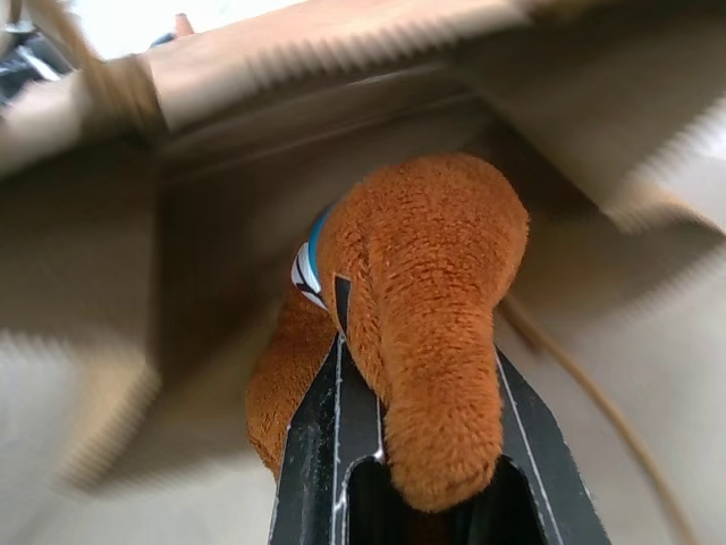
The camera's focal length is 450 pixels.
**Please compute the straight-line distance between pixel (407, 195) and the brown toy at pixel (414, 308). Give it in cm.**
2.1

**How far away does pixel (554, 510) sit from the point where this was shot? Give it in cm.**
5.5

**Estimate the distance between the camera and the brown toy at pixel (414, 308). Give it in cm.**
6.2

**Tell me the distance from the viewpoint to pixel (477, 236). Give it in cm.**
6.9

**What's the depth to pixel (336, 375)? Give it in cm.**
6.9

